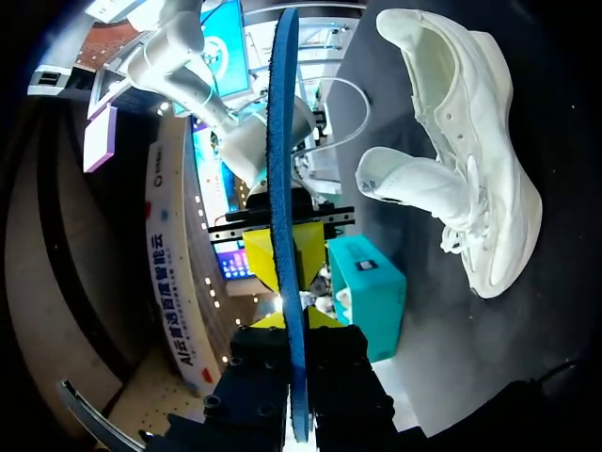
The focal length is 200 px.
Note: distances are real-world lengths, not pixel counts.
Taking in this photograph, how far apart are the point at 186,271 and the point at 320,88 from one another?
5.631 metres

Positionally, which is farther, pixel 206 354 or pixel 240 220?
pixel 206 354

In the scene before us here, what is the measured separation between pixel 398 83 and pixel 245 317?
864.0 centimetres

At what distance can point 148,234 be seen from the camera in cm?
447.9

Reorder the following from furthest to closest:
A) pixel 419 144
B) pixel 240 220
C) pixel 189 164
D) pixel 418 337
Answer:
pixel 189 164
pixel 418 337
pixel 419 144
pixel 240 220

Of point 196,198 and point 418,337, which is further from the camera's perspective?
point 196,198

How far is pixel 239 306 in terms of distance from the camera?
7.467 m

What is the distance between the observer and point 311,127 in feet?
1.024

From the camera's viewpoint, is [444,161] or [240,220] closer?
[444,161]

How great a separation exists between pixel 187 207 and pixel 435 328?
260.39 inches

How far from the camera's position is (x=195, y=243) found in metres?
5.715

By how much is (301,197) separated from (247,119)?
0.213 meters

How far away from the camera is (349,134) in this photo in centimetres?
66.0

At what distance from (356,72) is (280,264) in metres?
0.606

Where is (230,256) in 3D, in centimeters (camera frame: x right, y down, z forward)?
(-254.5, 96.5, 705.2)

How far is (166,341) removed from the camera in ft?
13.922

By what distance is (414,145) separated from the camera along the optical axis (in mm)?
290

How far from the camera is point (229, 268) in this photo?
7.077 m

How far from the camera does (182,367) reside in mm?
4257

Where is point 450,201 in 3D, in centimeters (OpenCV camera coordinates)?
(9.4, -1.8, 9.7)

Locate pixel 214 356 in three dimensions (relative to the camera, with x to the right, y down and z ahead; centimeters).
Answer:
(-262.5, 390.2, 487.9)

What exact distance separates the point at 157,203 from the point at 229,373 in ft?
20.075

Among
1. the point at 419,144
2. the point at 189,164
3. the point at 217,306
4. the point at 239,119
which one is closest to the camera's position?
the point at 419,144
